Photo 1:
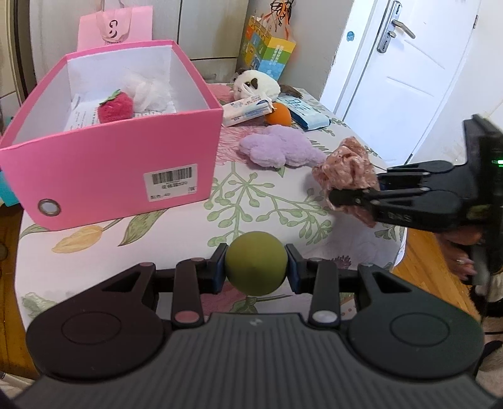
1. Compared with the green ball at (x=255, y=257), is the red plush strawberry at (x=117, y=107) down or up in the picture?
Up
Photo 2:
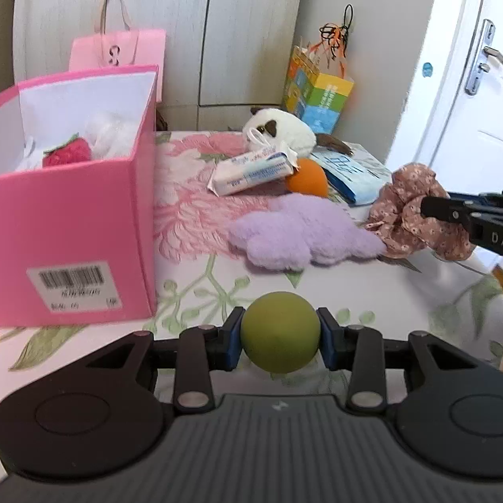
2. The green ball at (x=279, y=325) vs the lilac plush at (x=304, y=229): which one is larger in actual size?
The lilac plush
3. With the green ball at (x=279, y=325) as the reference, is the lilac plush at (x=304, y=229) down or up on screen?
Up
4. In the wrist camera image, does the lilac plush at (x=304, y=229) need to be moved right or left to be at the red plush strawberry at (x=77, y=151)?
Left
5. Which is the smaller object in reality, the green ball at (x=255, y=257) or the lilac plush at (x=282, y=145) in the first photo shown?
The green ball
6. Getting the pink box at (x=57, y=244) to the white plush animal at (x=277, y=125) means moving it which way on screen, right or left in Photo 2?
Right
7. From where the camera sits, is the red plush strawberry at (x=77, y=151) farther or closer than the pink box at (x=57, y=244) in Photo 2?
Farther
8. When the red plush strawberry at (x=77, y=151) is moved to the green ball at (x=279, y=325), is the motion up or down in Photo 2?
Down
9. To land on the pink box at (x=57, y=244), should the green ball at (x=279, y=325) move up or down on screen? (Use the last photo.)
Up
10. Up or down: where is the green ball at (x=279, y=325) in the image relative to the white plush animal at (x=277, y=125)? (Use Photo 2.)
Down
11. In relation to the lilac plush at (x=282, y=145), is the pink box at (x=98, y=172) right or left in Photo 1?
Left
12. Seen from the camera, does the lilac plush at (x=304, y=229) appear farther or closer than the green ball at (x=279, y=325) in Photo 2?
Farther
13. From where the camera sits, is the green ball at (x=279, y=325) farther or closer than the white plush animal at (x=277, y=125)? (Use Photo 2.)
Closer
